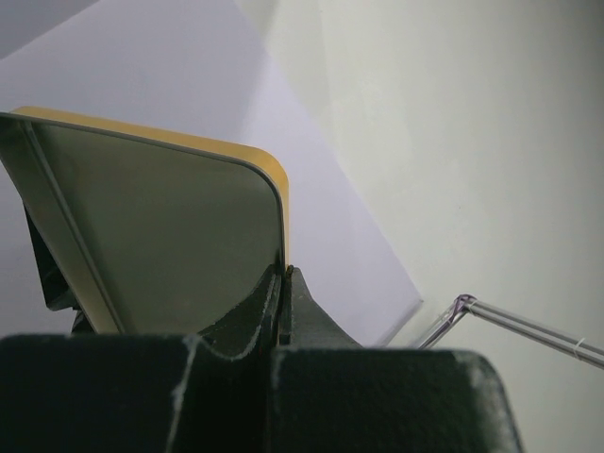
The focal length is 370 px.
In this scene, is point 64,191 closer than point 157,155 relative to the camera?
No

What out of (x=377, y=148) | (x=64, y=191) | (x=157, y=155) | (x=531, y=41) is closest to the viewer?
(x=157, y=155)

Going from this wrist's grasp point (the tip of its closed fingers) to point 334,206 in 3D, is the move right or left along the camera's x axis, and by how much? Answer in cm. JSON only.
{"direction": "right", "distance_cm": 9.1}

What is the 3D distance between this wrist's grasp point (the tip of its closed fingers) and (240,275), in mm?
19

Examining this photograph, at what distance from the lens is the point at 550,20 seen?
1205 millimetres

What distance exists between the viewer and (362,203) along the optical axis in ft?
3.157

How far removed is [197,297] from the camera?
0.171m

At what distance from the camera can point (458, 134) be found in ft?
3.558

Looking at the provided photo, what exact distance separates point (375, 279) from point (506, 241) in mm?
500

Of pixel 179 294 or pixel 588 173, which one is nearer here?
pixel 179 294

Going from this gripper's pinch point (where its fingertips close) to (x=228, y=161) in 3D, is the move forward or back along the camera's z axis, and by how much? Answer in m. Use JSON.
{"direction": "back", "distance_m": 0.034}

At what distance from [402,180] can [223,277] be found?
93.3cm

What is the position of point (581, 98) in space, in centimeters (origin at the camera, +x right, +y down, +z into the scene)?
(97.7, -45.3, 126.9)

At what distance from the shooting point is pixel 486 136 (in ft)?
3.685

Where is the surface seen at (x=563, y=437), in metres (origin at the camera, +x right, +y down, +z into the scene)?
(0.939, 0.743, 1.304)

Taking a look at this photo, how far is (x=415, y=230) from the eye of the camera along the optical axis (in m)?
1.044

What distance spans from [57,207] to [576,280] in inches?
62.04

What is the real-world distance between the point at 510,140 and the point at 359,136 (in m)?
0.545

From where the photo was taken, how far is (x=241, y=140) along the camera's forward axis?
2.692 ft

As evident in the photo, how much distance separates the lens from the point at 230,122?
811 mm

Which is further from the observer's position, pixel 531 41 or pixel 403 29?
pixel 531 41

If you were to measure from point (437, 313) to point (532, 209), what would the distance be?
1.605 feet

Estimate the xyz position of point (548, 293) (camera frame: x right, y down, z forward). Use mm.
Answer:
(848, 219, 1249)

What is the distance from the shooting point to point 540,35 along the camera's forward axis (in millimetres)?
1191

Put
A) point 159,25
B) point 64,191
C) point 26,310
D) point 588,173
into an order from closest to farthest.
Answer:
point 64,191 → point 26,310 → point 159,25 → point 588,173

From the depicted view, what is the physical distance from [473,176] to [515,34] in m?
0.482

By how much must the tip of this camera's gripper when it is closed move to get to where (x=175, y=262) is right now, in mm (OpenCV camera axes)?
(-49, -3, 13)
